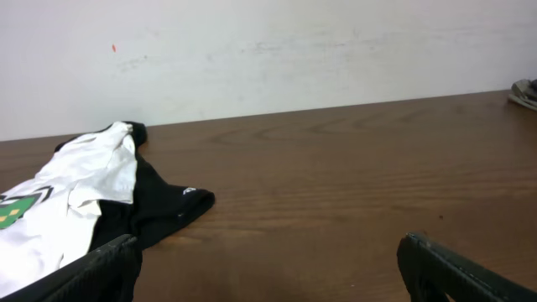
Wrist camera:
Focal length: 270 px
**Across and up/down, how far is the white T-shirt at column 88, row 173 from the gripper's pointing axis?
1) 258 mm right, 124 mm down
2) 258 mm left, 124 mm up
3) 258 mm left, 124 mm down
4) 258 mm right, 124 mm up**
3

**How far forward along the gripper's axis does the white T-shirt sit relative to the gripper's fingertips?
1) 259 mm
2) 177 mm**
1

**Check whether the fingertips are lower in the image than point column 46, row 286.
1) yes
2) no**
2

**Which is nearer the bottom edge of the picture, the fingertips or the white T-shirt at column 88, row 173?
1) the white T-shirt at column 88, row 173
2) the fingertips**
2

